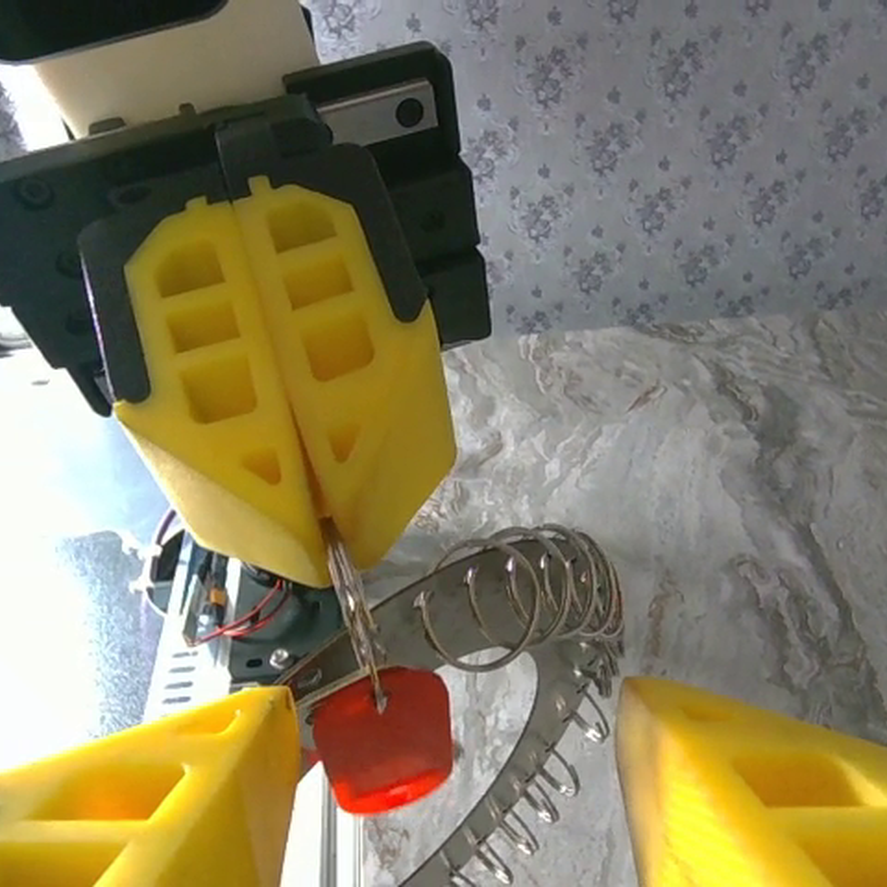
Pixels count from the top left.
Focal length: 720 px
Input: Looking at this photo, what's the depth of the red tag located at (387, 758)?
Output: 119 millimeters
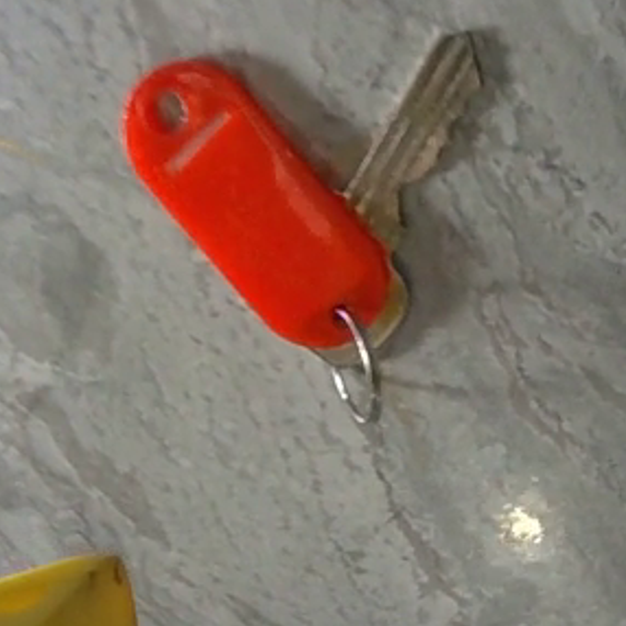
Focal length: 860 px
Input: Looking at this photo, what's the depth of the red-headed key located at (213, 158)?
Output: 123 millimeters
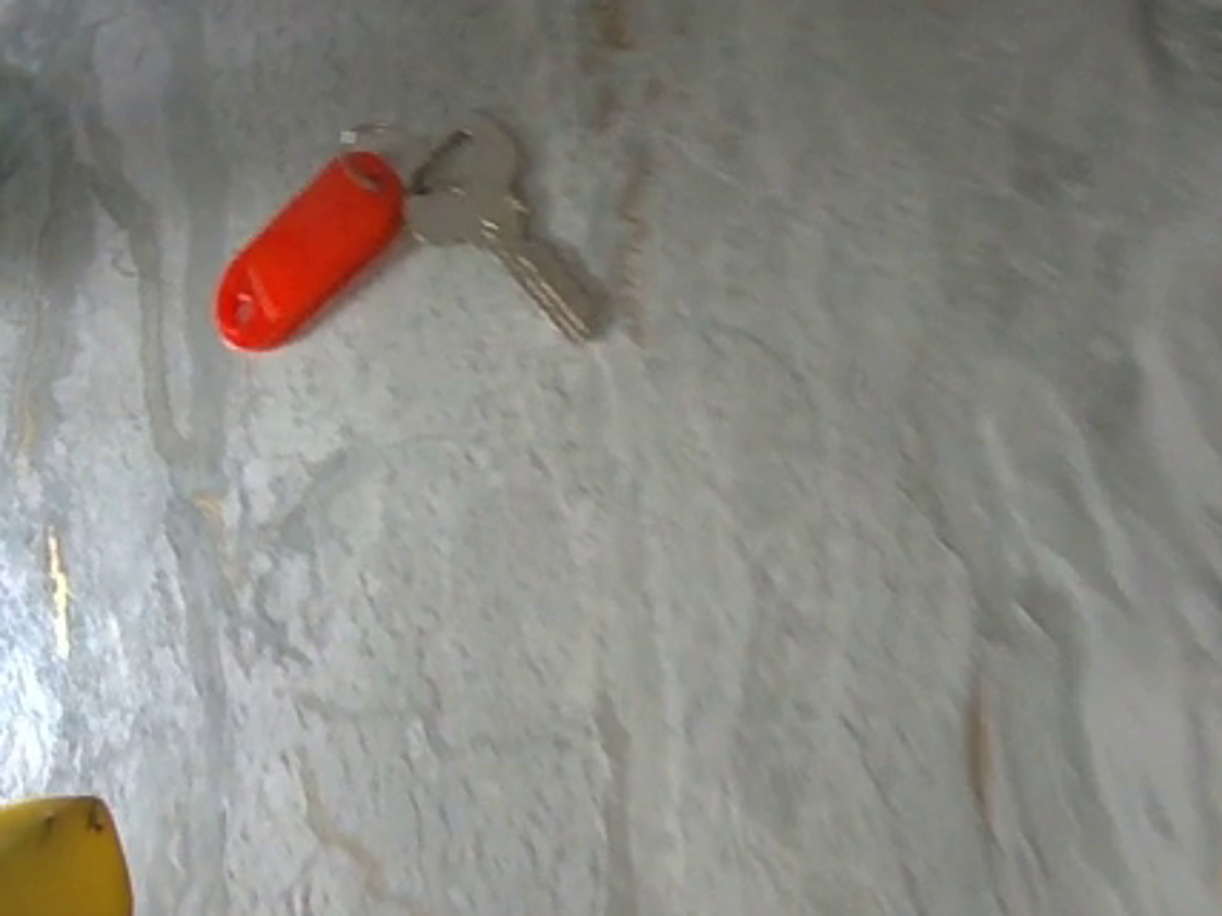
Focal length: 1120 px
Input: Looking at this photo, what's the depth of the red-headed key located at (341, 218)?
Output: 212 millimeters
